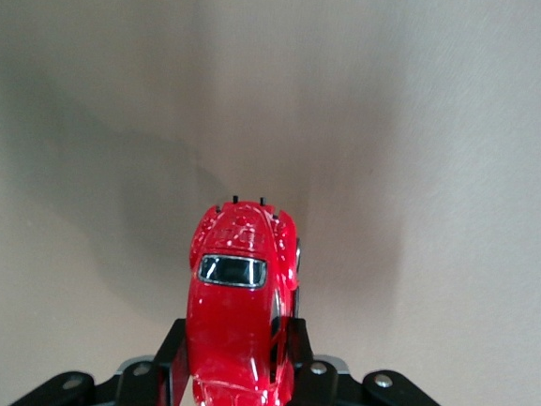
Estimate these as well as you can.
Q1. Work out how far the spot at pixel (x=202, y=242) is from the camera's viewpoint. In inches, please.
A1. That's 5.6 inches.

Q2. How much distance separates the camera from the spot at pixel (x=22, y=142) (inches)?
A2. Depth: 8.0 inches.

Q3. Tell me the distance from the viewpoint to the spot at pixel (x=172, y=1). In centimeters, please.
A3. The spot at pixel (x=172, y=1) sits about 16.3 centimeters away.

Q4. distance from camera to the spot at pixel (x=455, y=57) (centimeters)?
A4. The depth is 14.4 centimeters.

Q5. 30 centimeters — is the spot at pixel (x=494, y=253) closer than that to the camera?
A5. Yes.

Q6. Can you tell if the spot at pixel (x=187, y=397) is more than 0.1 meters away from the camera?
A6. Yes.

